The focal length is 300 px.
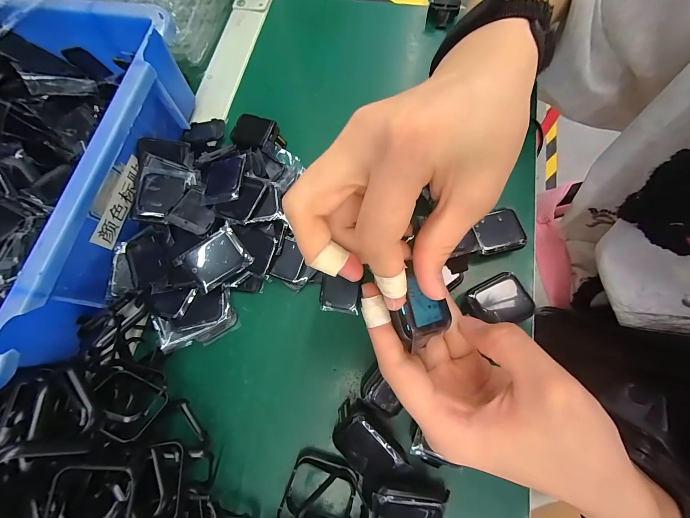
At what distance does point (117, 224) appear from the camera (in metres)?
0.23

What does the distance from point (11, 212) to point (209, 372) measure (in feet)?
0.61

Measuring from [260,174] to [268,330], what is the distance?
128 millimetres

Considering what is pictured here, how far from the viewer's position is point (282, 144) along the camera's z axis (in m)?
0.28

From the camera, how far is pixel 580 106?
0.27m

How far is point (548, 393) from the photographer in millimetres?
123

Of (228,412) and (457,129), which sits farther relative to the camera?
(228,412)

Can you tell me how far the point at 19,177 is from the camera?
0.24 meters

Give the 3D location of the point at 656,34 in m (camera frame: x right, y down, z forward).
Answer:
(0.211, -0.152, 0.201)

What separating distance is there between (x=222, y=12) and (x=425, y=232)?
39.7 cm

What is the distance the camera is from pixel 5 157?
0.23 m

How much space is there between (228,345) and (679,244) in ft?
1.02

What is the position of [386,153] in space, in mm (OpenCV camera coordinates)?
(15, -38, 107)

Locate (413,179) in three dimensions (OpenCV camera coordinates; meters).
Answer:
(0.025, -0.029, 0.107)

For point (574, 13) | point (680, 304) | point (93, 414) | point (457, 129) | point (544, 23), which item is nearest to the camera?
point (457, 129)

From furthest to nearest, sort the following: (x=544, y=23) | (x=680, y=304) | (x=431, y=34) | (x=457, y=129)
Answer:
(x=431, y=34) → (x=680, y=304) → (x=544, y=23) → (x=457, y=129)

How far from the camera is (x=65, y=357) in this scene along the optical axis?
207 millimetres

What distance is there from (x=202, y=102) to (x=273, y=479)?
0.34 meters

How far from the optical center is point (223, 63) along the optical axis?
0.33 metres

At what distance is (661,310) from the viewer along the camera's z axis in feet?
0.65

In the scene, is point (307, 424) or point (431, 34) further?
point (431, 34)

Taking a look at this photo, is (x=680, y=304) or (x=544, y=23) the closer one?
(x=544, y=23)

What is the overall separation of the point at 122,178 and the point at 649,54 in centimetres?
39.6
